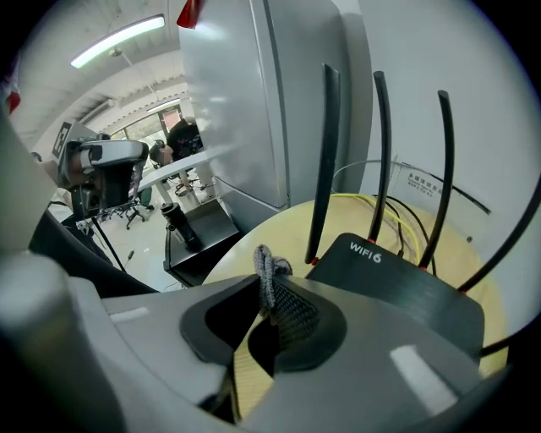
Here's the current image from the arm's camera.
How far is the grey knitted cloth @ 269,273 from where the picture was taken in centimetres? 10.2
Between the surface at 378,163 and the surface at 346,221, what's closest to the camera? surface at 346,221
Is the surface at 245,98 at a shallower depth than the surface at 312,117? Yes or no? Yes.
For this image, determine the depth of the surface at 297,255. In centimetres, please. 18.4
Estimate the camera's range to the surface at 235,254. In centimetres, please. 20.0
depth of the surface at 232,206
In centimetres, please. 61.3
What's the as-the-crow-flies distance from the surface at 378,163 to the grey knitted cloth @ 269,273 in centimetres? 44.3
